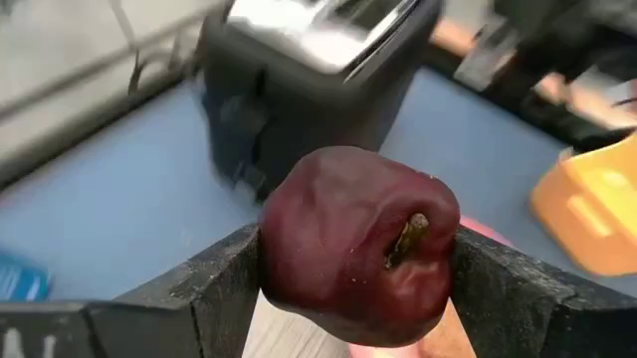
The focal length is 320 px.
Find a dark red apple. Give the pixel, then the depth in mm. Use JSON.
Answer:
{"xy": [359, 244], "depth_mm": 79}

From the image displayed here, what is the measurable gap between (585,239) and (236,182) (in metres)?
0.364

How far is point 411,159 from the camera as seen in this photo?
1.335ft

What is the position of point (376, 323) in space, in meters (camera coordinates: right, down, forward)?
(0.014, 0.036, 0.082)

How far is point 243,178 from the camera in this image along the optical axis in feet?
0.911

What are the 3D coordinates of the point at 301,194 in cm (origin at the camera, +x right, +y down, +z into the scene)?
(-0.5, 0.3, 9.0)

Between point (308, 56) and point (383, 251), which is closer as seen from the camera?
point (383, 251)

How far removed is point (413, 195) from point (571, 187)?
34.8cm

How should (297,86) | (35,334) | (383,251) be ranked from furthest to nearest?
(297,86)
(383,251)
(35,334)

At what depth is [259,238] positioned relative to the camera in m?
0.095

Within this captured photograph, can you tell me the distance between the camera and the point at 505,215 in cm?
38.5

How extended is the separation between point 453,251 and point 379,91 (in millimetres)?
154

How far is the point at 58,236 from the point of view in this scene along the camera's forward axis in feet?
0.922

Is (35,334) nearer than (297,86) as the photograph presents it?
Yes

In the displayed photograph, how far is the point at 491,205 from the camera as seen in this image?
0.389 metres

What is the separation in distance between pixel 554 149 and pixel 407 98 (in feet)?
0.749

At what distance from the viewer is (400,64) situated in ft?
0.790

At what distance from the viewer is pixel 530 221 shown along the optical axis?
0.386 meters
